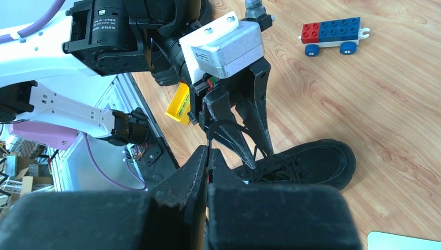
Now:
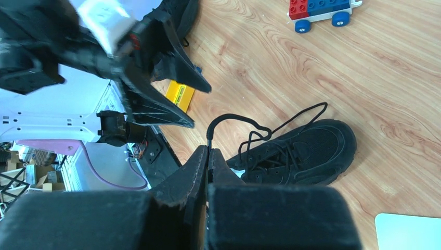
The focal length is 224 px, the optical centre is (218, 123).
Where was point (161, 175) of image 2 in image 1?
[159, 178]
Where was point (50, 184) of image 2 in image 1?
[30, 177]
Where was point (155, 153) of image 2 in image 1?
[155, 156]
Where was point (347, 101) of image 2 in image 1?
[349, 124]
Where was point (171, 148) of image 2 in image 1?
[172, 152]
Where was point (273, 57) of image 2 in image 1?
[282, 75]
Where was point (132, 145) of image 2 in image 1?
[131, 145]
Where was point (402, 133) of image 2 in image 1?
[397, 158]
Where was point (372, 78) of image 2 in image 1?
[373, 105]
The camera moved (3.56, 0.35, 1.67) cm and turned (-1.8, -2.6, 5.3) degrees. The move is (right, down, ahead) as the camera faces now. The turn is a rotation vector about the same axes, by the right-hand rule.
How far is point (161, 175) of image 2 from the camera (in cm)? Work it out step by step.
In image 1: (159, 178)
Lens distortion: small
Corrected for the turn = (159, 178) rotated by (1.8, 2.6, -5.3) degrees = (175, 175)
Disparity in x = 175 - 161 = 14 px
Pixels from centre = 175 - 218 = -43 px
Depth = (focal length · move right - pixels from centre · move ahead) / disparity = (224 · 3.56 - (-43) · 1.67) / 14 = (797.44 - (-71.81)) / 14 = 869.25 / 14 = 62.1 cm
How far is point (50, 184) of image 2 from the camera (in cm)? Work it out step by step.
In image 1: (30, 177)
Lens distortion: small
Corrected for the turn = (30, 177) rotated by (1.8, 2.6, -5.3) degrees = (53, 184)
Disparity in x = 53 - 50 = 3 px, too small to triangulate
Depth by eye ≈ 268.9 cm
